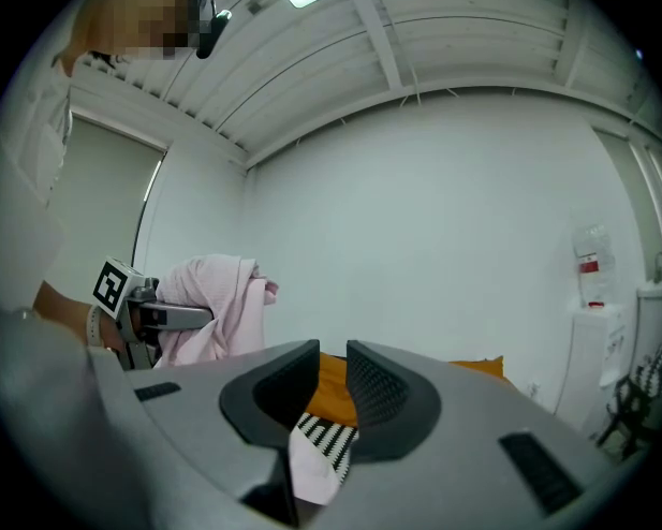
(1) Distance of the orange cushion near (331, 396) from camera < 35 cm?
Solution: No.
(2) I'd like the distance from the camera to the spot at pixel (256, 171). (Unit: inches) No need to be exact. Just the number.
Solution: 71
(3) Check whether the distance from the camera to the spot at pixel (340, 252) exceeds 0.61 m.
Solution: Yes.
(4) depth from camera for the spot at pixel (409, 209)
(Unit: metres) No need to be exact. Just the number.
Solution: 0.94
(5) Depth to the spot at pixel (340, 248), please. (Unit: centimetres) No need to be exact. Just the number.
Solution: 113
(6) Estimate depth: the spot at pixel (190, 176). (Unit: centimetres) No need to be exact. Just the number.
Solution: 119
